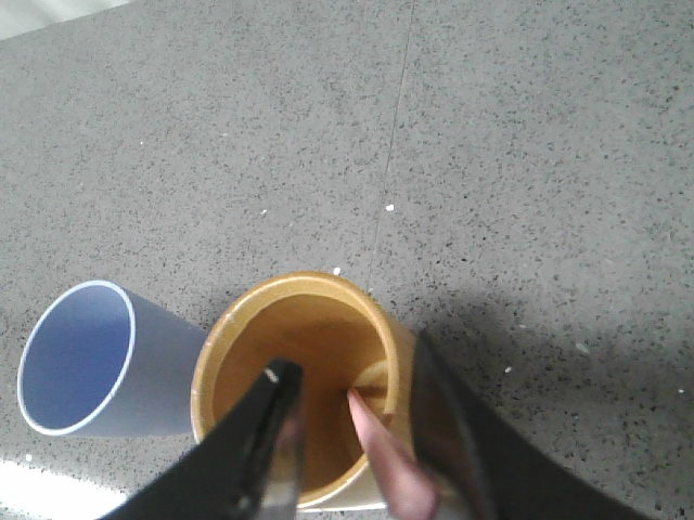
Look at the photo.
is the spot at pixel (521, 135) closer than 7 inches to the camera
no
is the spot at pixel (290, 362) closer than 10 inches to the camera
yes
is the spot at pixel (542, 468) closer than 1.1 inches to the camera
no
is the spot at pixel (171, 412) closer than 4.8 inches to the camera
no
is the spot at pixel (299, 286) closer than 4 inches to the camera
no
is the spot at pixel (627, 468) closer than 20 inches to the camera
yes
